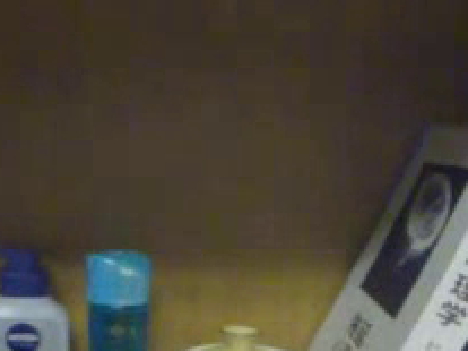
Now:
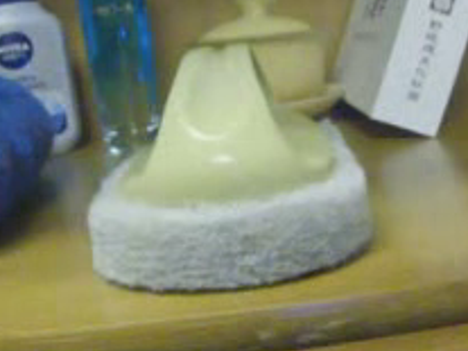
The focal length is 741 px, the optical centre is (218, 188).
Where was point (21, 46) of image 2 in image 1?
[30, 336]
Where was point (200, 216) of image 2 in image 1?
out of view
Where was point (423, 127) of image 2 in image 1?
out of view
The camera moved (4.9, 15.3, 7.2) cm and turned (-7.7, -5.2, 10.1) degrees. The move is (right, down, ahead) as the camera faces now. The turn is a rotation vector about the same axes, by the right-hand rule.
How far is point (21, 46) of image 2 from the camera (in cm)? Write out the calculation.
Match in image 1: (30, 336)
Lens distortion: too large to triangulate
Depth ~ 41.6 cm
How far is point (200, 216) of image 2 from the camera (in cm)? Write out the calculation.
Match in image 1: out of view, so can't triangulate
Depth ~ 16.8 cm
